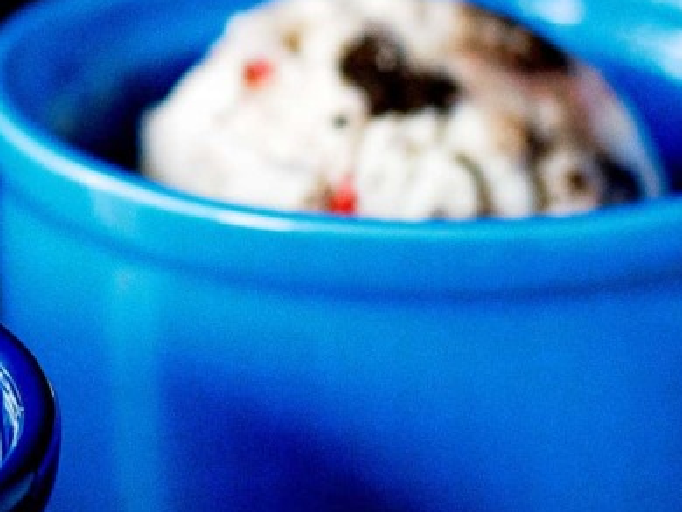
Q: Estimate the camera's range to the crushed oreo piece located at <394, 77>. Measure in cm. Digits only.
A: 39.1
